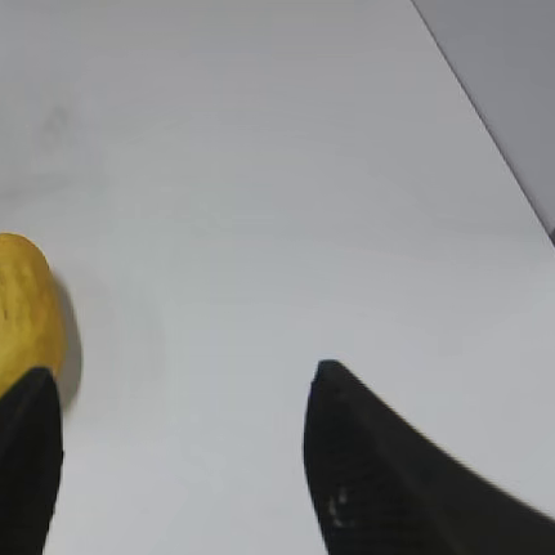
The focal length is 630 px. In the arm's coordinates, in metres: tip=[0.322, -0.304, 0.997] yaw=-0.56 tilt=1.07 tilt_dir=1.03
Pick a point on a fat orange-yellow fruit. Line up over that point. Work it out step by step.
Fat orange-yellow fruit: pixel (4, 316)
Spot straight below the gripper: below the picture
Error right in the picture: about -0.099 m
Error up in the picture: about 0.139 m
Picture right, in the arm's axes = (cos(yaw), sin(yaw)) = (cos(-0.56), sin(-0.56)) = (0.847, -0.531)
Picture up, in the arm's axes = (-sin(yaw), cos(yaw)) = (0.531, 0.847)
Move = error right * picture right + error up * picture up = -0.099 * (0.847, -0.531) + 0.139 * (0.531, 0.847) = (-0.010, 0.170) m
Goal = tip + move = (0.322, -0.304) + (-0.010, 0.170) = (0.312, -0.134) m
Distance to move = sqrt((-0.010)^2 + 0.170^2) = 0.170 m
Lined up before moving (within 0.02 m)? 0.170 >= 0.02, so no
